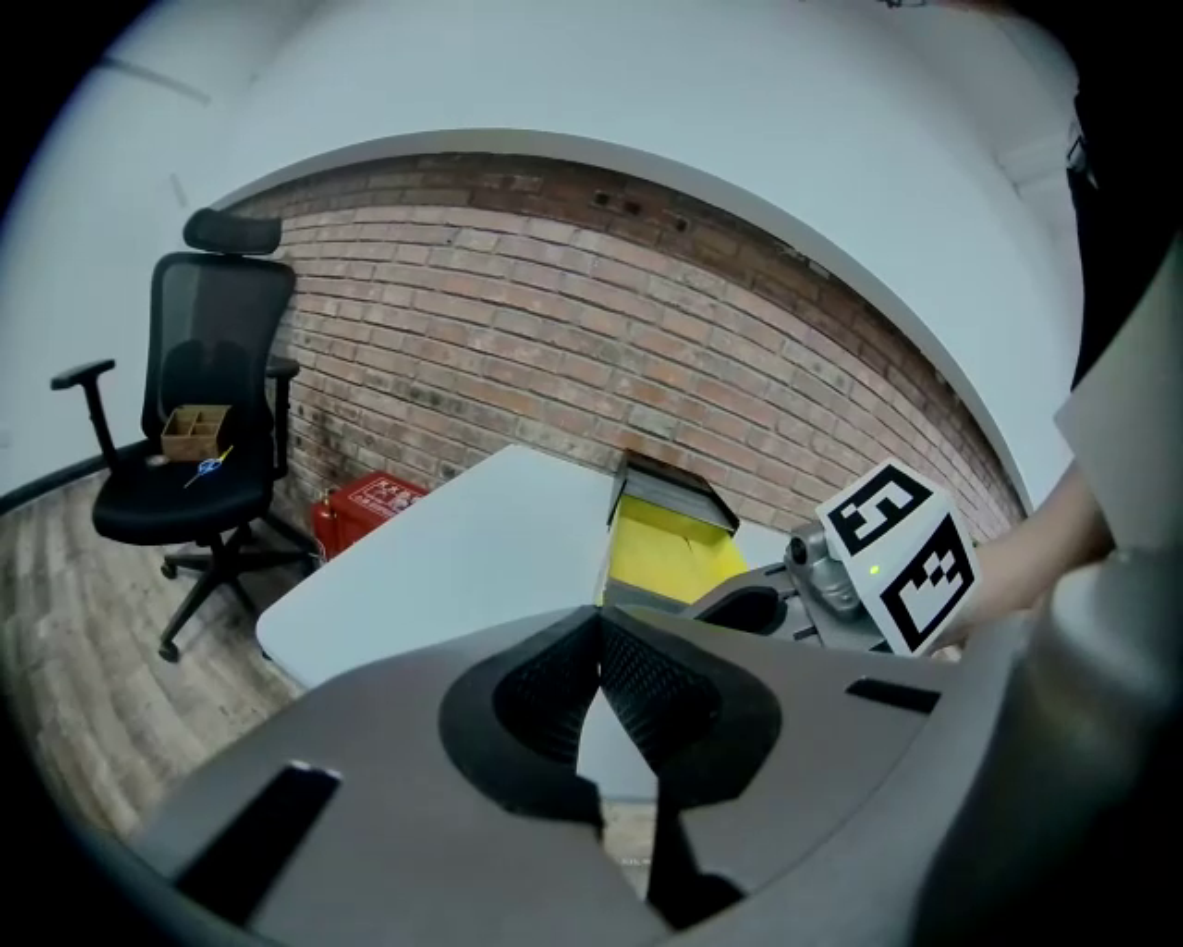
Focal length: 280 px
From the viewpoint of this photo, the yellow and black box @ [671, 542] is 0.431 m away.
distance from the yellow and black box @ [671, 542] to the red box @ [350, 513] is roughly 0.712 m
